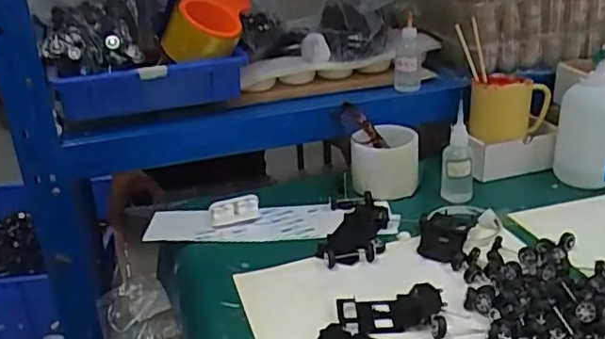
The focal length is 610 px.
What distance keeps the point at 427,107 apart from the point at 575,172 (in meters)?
0.215

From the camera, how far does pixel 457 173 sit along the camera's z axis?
2.430 feet

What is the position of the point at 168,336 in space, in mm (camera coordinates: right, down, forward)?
(-197, 245, 890)

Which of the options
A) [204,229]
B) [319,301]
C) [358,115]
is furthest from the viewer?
[358,115]

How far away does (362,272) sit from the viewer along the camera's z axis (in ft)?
2.083

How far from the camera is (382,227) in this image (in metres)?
0.704

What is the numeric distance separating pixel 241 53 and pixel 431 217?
32.0 cm

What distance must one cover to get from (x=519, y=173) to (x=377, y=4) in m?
0.311

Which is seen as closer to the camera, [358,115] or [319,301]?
[319,301]

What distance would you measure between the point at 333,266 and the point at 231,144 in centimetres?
24.9

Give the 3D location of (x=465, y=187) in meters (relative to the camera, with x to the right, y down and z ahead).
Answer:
(0.201, 0.023, 0.751)

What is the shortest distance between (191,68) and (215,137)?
0.313 feet

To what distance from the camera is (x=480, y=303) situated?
0.563 metres

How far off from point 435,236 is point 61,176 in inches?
19.25

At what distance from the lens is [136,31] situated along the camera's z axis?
2.726ft

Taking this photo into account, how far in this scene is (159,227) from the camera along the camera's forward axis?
0.722m

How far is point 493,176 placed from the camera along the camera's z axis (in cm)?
81.1

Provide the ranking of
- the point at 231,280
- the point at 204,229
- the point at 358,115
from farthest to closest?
the point at 358,115 → the point at 204,229 → the point at 231,280

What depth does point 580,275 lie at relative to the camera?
59.5cm

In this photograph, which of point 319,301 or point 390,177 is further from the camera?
point 390,177

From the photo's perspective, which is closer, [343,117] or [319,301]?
[319,301]

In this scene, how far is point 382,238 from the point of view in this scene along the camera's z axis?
684 mm

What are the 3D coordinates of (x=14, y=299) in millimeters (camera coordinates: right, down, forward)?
(-715, 324, 1510)
